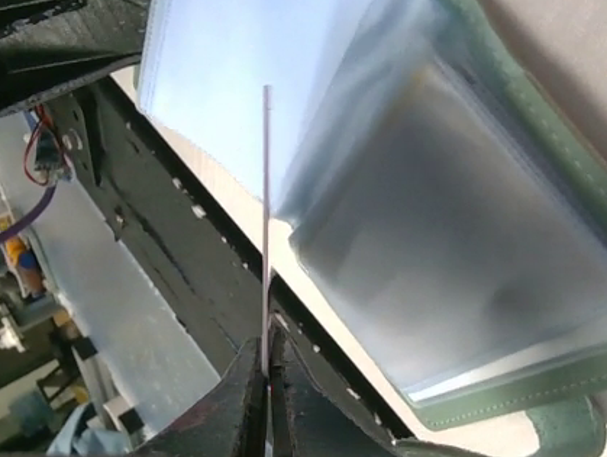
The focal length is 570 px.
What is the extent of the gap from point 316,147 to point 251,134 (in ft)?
0.085

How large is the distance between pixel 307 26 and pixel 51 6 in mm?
77

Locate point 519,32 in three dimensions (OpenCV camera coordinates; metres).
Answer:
(0.038, -0.035, 0.104)

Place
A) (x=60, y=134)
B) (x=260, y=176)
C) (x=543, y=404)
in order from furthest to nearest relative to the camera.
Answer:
(x=60, y=134), (x=260, y=176), (x=543, y=404)

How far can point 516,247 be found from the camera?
12.0cm

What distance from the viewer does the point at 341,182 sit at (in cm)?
15.4

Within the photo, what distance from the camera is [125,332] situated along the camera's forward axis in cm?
51.8

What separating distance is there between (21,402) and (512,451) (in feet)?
14.846

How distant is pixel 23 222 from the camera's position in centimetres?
37.7

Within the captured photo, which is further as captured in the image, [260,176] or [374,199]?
[260,176]

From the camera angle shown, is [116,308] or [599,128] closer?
[599,128]

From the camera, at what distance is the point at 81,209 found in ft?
1.432

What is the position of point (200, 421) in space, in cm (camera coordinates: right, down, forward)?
(-1.6, 3.0, 8.7)

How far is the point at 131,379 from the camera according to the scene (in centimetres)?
61.6

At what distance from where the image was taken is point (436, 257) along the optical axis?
0.140m

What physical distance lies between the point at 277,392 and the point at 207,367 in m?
0.258

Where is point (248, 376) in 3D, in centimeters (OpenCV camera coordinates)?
(-1.1, 2.9, 10.8)

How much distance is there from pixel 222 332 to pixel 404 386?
0.136 m

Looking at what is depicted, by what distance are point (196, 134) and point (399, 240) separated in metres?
0.078

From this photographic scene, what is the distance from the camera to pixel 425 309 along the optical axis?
0.154 metres

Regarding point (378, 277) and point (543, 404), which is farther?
point (378, 277)

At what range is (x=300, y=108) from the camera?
5.94 inches

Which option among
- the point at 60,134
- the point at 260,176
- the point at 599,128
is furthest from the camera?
the point at 60,134
